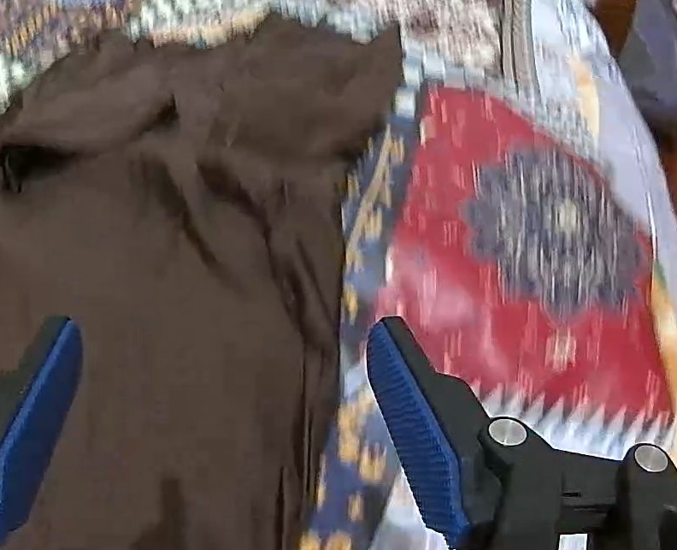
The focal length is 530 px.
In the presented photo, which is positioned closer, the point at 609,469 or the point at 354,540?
the point at 609,469

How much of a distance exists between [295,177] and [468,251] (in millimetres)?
96

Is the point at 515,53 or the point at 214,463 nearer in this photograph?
the point at 214,463

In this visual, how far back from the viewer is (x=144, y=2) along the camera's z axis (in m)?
0.504

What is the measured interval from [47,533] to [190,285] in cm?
13.0

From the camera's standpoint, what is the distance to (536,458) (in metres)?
0.077

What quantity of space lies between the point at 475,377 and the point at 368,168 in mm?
135

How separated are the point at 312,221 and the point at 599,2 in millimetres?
778

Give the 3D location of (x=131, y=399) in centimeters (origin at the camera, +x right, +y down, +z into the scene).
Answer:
(-8.4, 5.4, 20.6)

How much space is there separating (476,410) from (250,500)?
13.1cm

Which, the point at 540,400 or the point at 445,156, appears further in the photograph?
the point at 445,156

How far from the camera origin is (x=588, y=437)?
209 millimetres

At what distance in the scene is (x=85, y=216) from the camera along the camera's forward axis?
0.255 metres

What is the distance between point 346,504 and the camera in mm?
199

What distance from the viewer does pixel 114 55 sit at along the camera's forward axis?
1.149ft

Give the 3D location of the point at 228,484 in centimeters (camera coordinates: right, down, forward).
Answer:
(-3.9, 8.2, 19.2)

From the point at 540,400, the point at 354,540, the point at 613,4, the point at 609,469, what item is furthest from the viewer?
the point at 613,4

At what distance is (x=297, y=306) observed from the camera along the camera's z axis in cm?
23.9

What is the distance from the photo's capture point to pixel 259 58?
1.152ft

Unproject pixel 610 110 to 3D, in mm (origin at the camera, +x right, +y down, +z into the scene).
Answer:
(271, -143, 447)

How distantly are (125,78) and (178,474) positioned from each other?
28.2 cm

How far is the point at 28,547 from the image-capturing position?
15.0 centimetres

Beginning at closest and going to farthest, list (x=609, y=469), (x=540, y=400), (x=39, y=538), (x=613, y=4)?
(x=609, y=469), (x=39, y=538), (x=540, y=400), (x=613, y=4)
